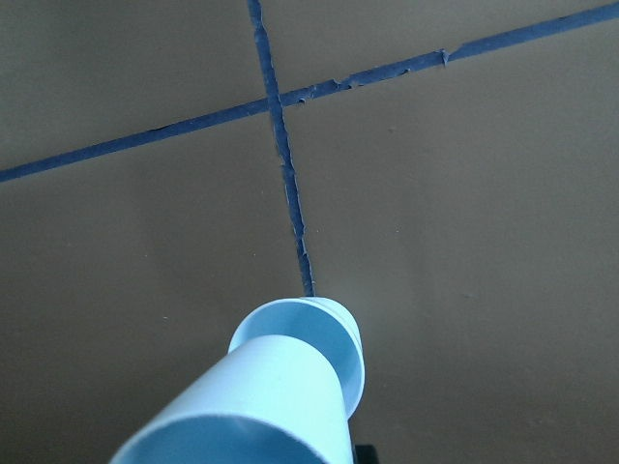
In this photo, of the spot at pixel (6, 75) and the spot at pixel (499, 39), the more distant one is the spot at pixel (6, 75).
